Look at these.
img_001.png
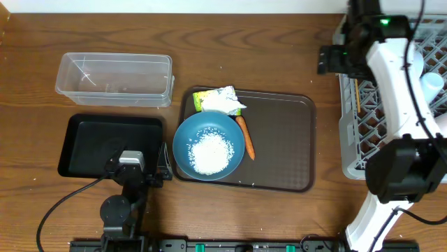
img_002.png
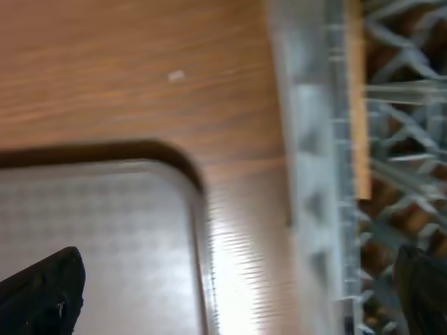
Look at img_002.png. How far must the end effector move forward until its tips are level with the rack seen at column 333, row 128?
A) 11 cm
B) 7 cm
B
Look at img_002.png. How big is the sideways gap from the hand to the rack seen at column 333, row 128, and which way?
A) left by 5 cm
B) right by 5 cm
B
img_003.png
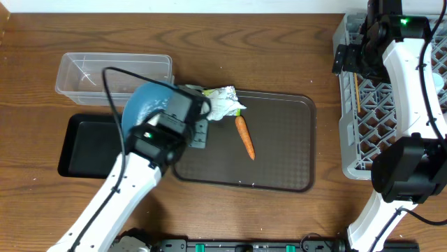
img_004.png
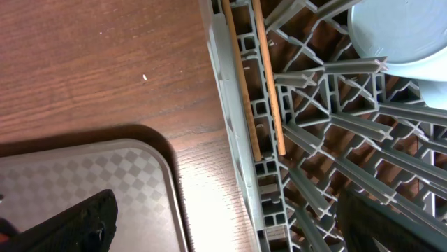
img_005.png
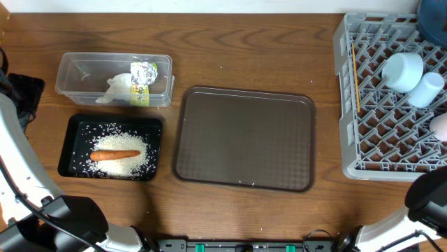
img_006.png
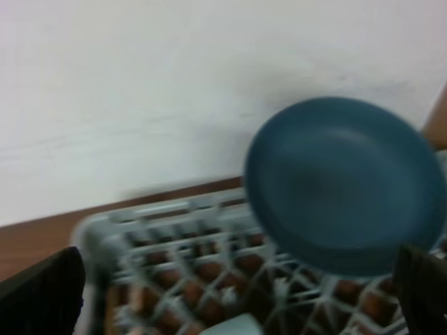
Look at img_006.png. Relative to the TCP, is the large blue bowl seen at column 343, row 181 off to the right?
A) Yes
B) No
A
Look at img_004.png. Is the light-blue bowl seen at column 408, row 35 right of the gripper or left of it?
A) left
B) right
B
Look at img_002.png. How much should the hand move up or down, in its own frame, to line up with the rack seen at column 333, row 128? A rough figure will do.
Up by 2 cm
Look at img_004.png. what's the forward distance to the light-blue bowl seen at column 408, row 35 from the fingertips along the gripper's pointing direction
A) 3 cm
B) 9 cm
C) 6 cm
B
